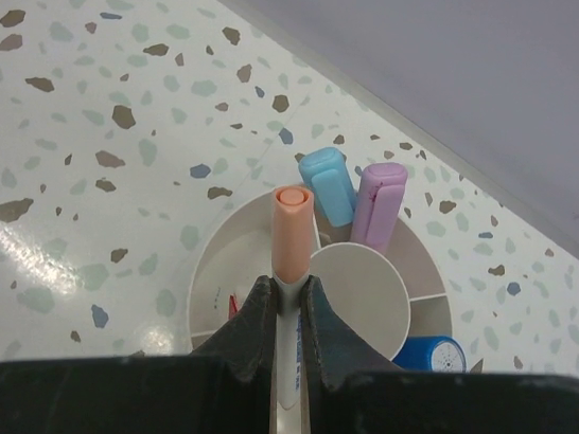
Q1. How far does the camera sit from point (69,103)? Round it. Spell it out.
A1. thirty-one centimetres

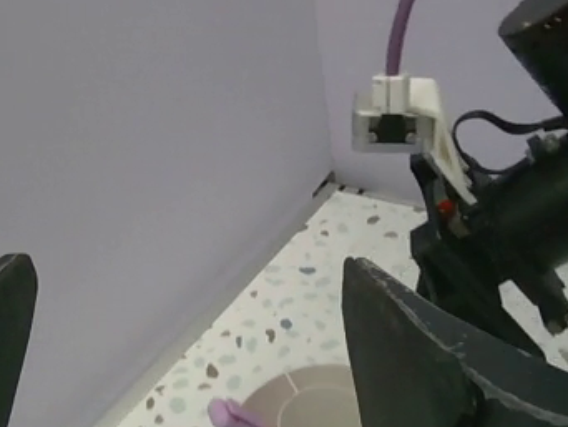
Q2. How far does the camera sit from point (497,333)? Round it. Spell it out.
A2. thirty-three centimetres

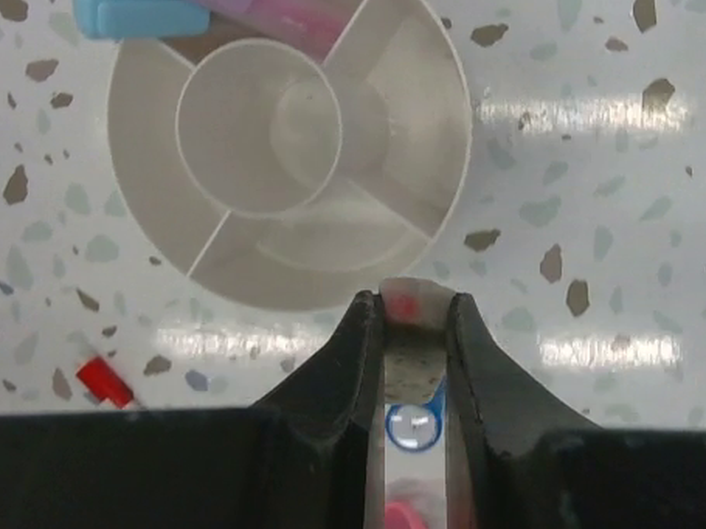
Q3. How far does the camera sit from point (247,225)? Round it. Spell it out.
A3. thirty-one centimetres

